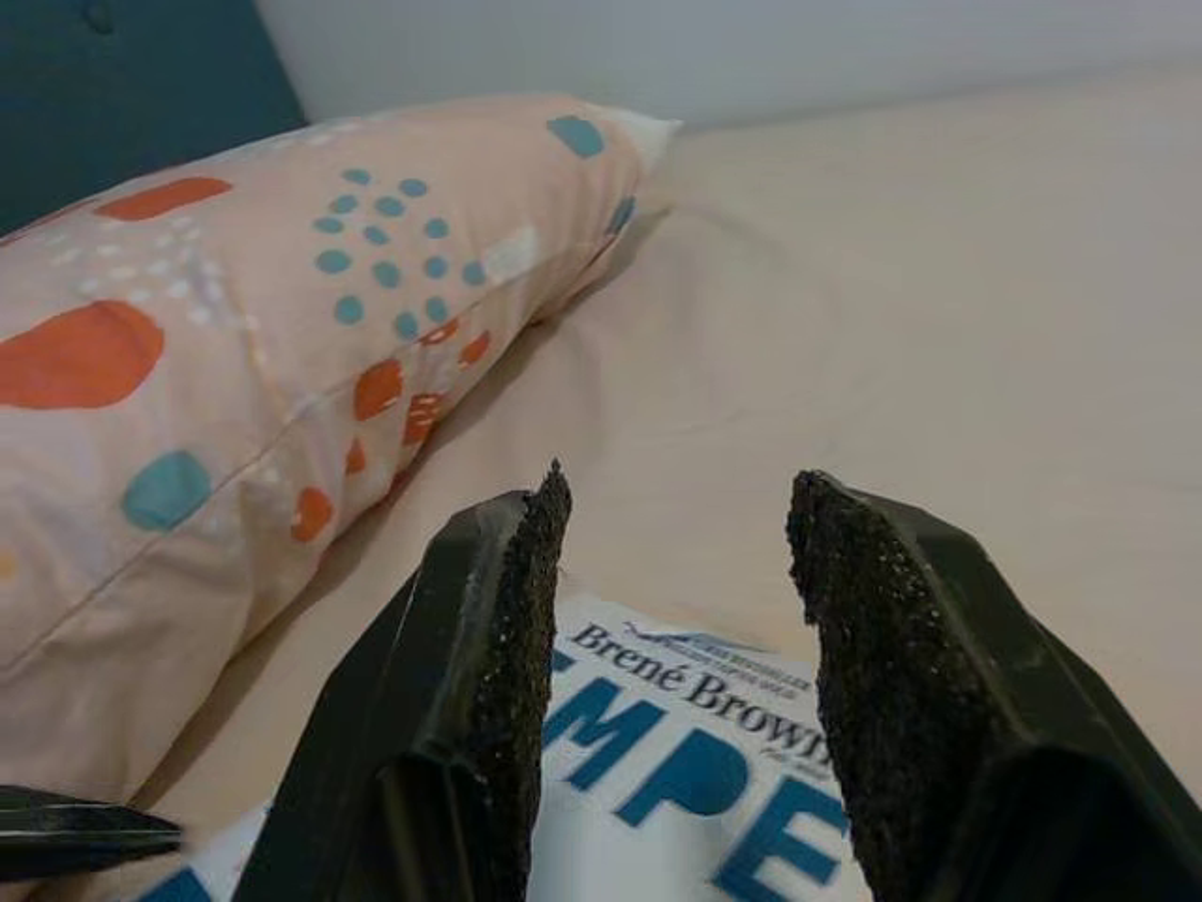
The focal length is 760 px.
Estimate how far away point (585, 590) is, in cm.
31.7
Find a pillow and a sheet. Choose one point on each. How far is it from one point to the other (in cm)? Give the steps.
Pillow: at (239, 333), depth ≈ 31.4 cm
Sheet: at (928, 301), depth ≈ 43.8 cm
Difference in the image plane ≈ 34.0 cm
Depth difference = 43.8 - 31.4 = 12.4 cm
Distance = sqrt(difference in the image plane^2 + depth difference^2) = sqrt(34.0^2 + 12.4^2) = 36.2 cm
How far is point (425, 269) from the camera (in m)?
0.39
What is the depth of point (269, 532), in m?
0.31
